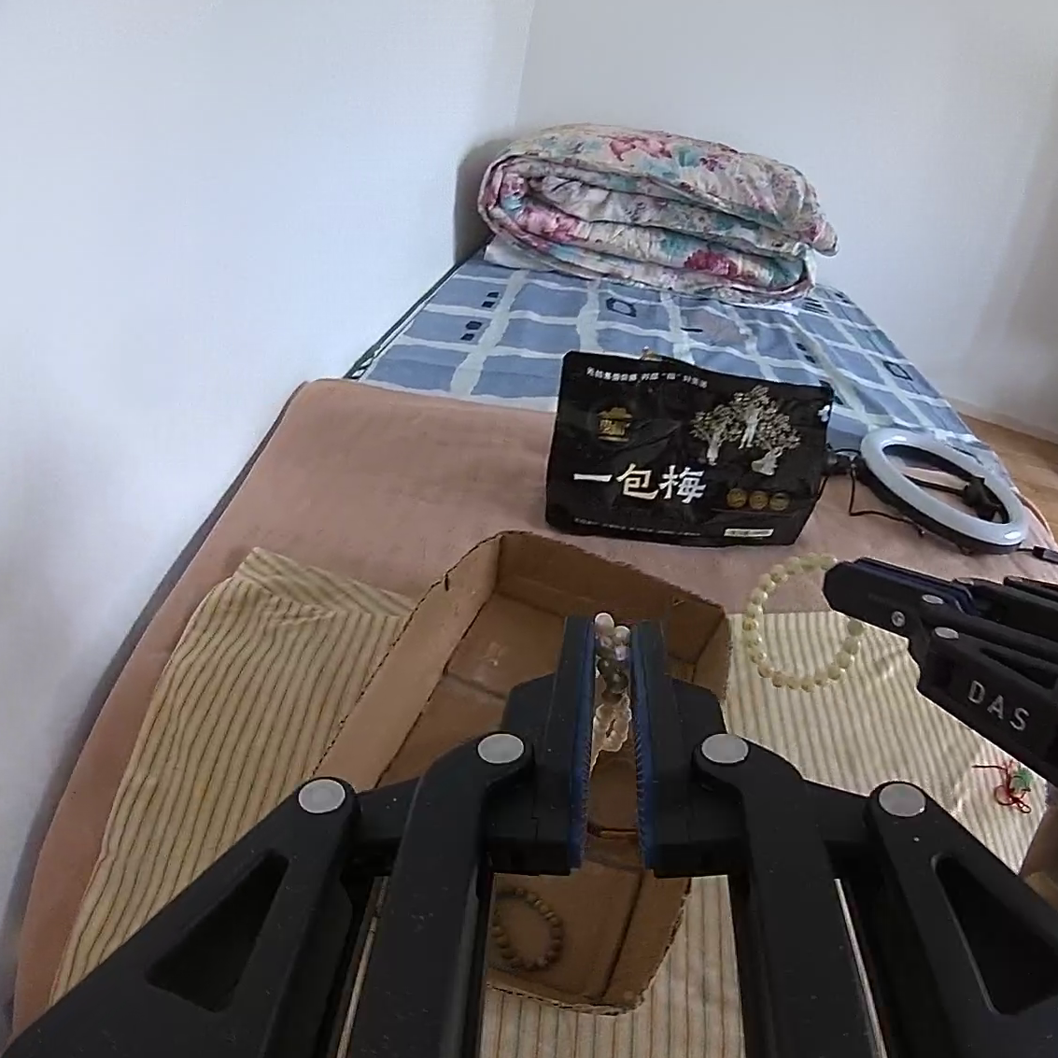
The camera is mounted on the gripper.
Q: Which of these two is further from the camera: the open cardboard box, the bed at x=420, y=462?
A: The bed lies farther out.
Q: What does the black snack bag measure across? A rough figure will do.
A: Roughly 0.15 m.
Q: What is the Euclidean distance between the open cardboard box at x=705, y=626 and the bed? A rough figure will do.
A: I get 0.31 m.
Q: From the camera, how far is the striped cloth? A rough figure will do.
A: Maybe 0.27 m.
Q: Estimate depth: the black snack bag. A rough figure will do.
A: Estimated at 0.48 m.
